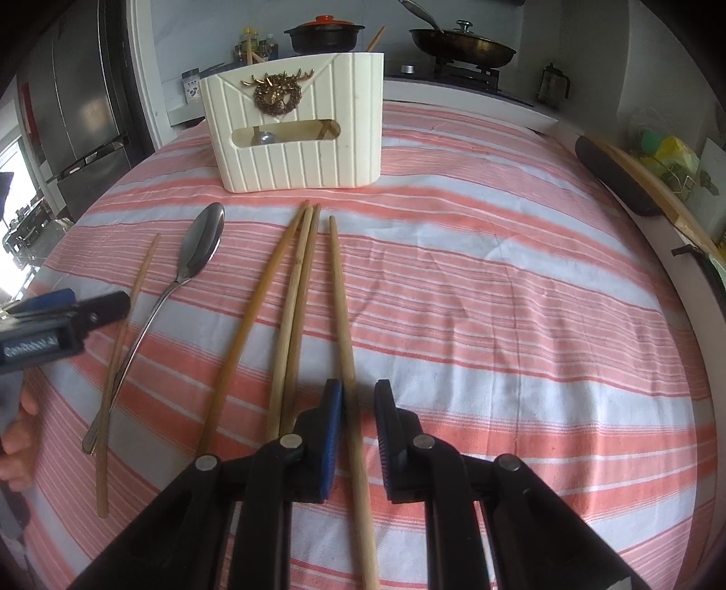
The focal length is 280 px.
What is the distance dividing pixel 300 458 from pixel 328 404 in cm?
2.9

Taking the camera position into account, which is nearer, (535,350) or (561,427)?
(561,427)

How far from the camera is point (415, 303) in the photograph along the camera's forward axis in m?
0.155

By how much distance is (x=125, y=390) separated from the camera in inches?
4.68

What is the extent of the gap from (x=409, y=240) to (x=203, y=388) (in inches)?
6.18

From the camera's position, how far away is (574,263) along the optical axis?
0.174 metres

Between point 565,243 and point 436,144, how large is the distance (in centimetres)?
20.8

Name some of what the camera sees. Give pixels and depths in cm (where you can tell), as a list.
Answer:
- pot (325, 36)
- wooden board (655, 181)
- metal spoon (195, 253): 16.6 cm
- cream utensil holder (295, 127): 18.3 cm
- pan (462, 43)

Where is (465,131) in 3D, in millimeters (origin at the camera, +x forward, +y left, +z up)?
(352, -172, 290)

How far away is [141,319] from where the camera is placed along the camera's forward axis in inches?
5.87

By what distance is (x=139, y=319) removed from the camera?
0.149m

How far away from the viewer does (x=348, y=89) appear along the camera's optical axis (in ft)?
0.512

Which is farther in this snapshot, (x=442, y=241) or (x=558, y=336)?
(x=442, y=241)

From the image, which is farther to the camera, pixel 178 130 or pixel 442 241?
pixel 178 130

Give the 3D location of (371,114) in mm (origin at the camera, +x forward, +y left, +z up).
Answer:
(179, -10, 157)

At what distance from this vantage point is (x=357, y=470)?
0.103 m

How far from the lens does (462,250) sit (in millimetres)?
180

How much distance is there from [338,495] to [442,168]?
289 mm
